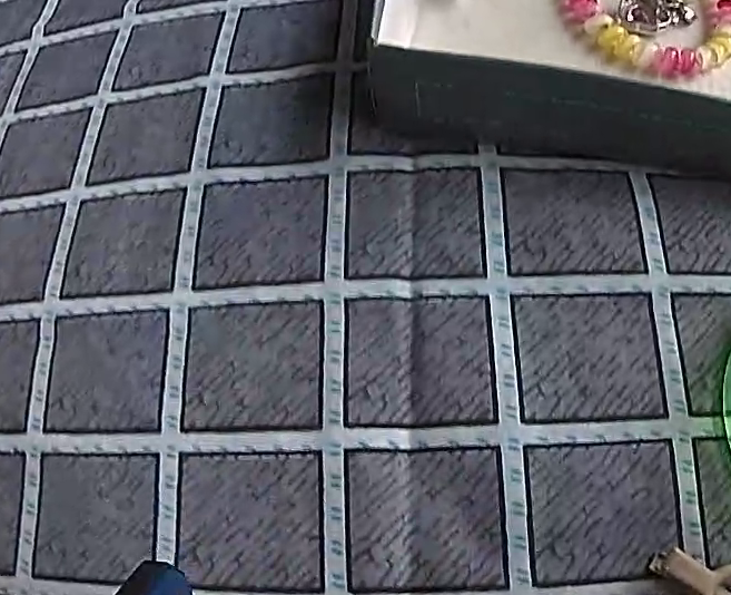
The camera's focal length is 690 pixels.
- Does the point at column 574, row 124 lie beyond 40 cm of the camera? (Y/N)
- N
- Is the point at column 275, row 46 nearer than 10 cm to the camera or not? (Y/N)
- N
- Checking: how far is the point at column 484, row 304 from my camera right now?
- 17.4 cm
- Is the point at column 525, row 8 nearer to the point the photo was taken from than the point at column 218, row 460? (Y/N)
- N
- Tell me the distance from the viewpoint to the point at column 160, row 388.
- 17.5 cm
- For this image, determine the depth of the point at column 199, row 538.
- 15.7 cm
